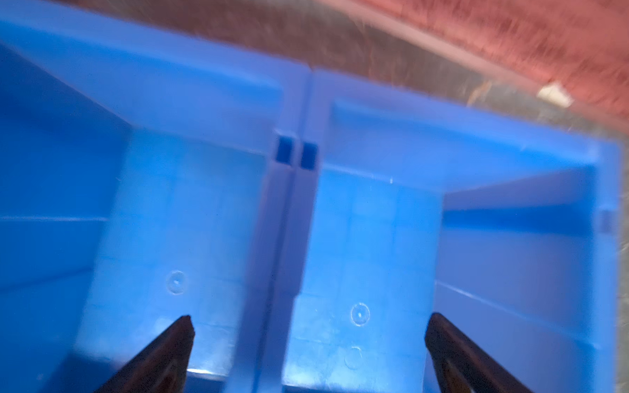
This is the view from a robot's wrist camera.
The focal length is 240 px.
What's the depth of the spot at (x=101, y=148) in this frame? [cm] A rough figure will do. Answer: About 17 cm.
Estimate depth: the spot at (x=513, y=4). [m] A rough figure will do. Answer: About 0.21 m.
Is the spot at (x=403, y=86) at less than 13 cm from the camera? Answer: No.
